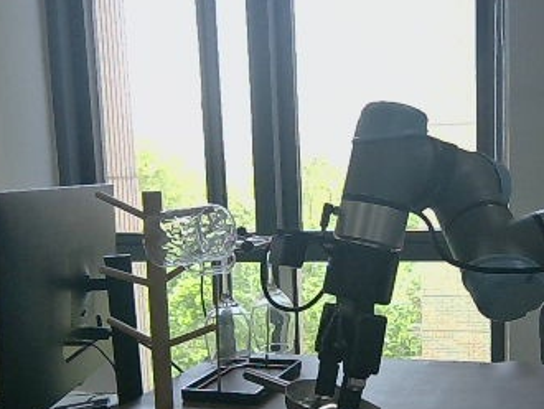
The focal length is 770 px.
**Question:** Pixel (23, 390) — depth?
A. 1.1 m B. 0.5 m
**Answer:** A. 1.1 m

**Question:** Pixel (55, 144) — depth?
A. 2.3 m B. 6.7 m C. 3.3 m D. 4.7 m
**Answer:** C. 3.3 m

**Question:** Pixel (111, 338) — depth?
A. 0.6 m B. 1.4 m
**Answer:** B. 1.4 m

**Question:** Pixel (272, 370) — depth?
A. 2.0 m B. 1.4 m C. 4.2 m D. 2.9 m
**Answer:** B. 1.4 m

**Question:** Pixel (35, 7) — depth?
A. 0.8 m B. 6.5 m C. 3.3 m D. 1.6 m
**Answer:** C. 3.3 m

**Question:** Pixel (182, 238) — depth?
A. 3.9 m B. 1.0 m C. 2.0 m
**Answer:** B. 1.0 m

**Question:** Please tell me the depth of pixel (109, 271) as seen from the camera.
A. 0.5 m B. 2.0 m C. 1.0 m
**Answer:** C. 1.0 m

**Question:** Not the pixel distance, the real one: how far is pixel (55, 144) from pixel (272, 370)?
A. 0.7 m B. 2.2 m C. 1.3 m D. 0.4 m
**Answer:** B. 2.2 m

